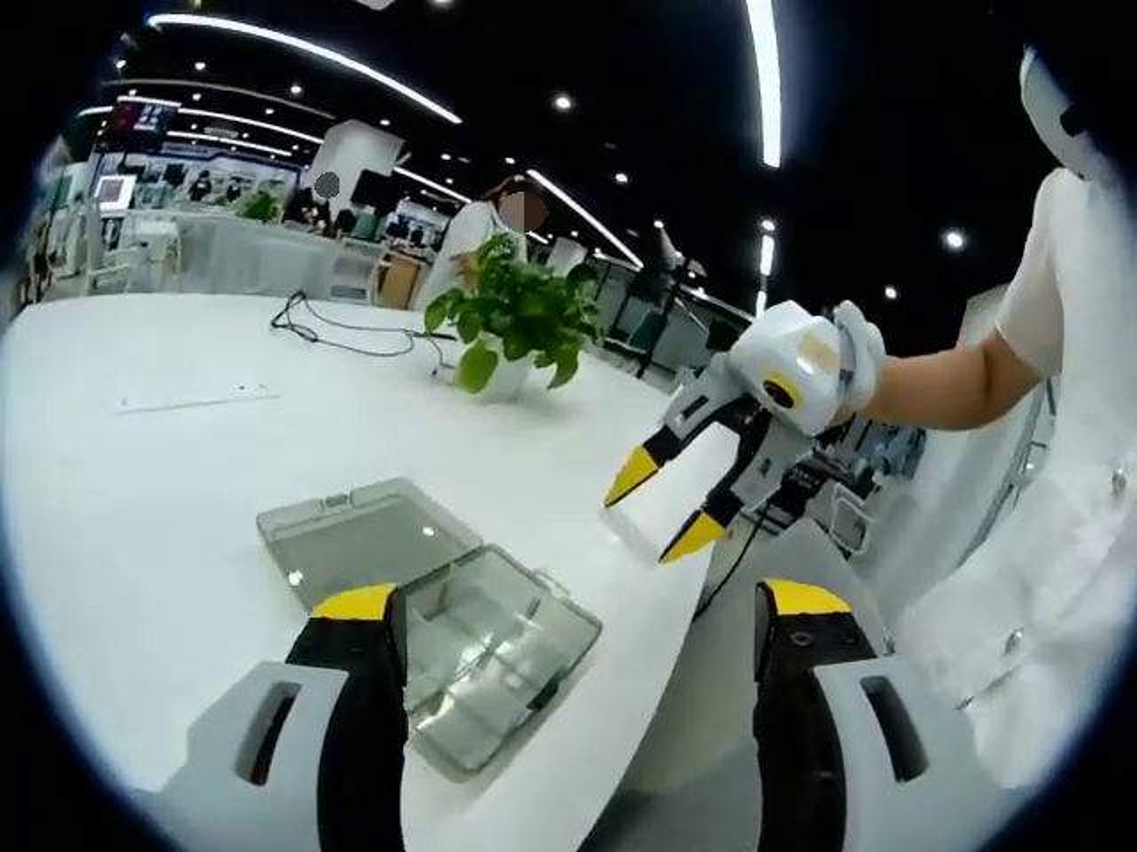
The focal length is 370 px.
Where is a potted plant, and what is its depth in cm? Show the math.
Pixel: (526, 318)
Edges: (460, 385), (558, 278)
Span in pixels = √((558 − 460)² + (385 − 278)²) = 145 px
True span ≈ 27.2 cm
Depth = focal length × true span / span in pixels = 370 × 27.2 / 145 = 69.4 cm
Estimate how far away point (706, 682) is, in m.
0.263
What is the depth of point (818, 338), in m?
0.168
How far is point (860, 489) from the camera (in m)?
2.213
